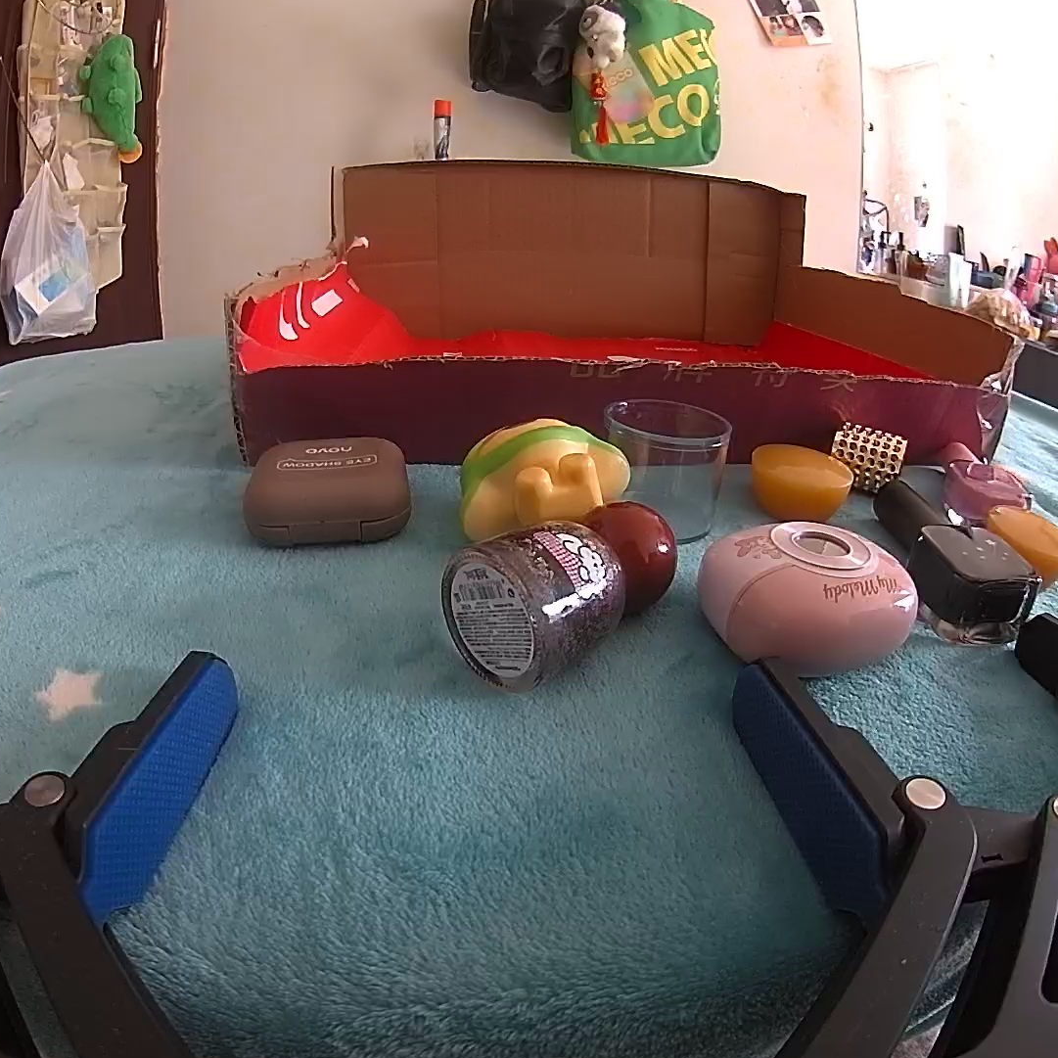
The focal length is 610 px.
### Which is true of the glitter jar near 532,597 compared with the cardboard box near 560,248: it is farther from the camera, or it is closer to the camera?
closer

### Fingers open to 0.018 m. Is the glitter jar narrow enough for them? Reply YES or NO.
NO

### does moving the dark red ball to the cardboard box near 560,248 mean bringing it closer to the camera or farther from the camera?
farther

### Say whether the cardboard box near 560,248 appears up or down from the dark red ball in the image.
up

